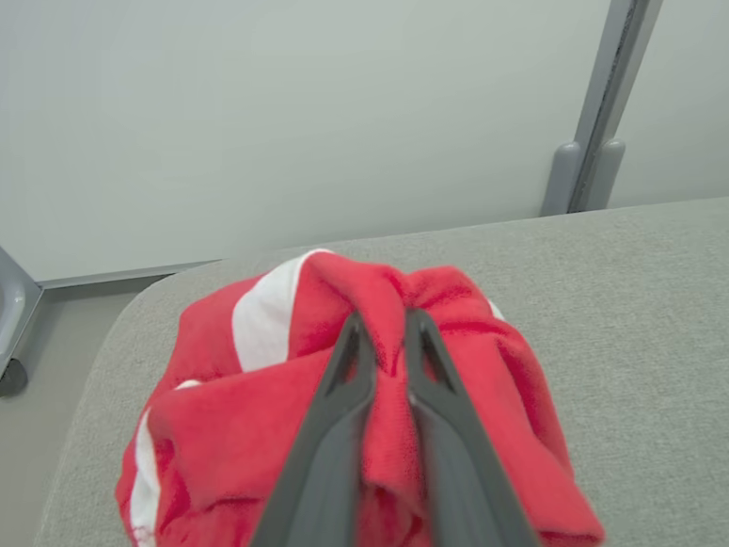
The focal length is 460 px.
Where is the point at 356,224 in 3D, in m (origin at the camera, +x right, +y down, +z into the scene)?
(-0.012, -0.079, 0.755)

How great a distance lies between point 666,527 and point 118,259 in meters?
0.801

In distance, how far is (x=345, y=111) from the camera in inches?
24.21

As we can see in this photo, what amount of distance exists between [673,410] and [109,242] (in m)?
0.774

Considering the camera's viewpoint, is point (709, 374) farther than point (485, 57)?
No

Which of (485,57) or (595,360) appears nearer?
(595,360)

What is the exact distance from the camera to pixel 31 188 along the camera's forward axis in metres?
0.668

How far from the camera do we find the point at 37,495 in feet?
2.274

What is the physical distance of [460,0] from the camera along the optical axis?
52.5 cm

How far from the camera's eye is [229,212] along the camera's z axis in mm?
721

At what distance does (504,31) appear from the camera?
553mm

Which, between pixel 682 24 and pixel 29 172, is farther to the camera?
pixel 29 172

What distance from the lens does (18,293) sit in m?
0.835

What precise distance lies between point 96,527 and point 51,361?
0.709 m

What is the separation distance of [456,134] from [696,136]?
382 mm

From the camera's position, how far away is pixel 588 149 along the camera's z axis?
26.91 inches

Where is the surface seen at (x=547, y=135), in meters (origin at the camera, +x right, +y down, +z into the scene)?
(0.267, -0.202, 0.656)

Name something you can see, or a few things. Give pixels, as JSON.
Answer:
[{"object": "garment", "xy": [244, 419]}]
